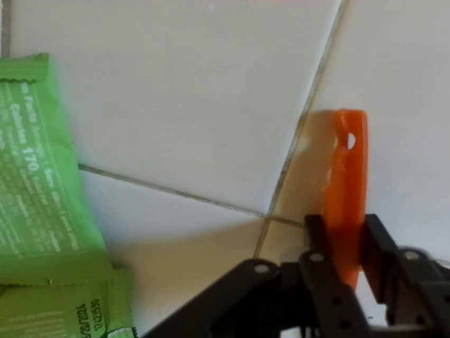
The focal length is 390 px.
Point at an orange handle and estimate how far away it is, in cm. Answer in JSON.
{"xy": [345, 192], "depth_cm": 15.7}
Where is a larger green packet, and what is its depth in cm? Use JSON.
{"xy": [18, 237], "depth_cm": 15.8}
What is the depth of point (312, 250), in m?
0.14
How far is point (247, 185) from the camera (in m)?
0.17
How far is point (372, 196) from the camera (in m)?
0.17
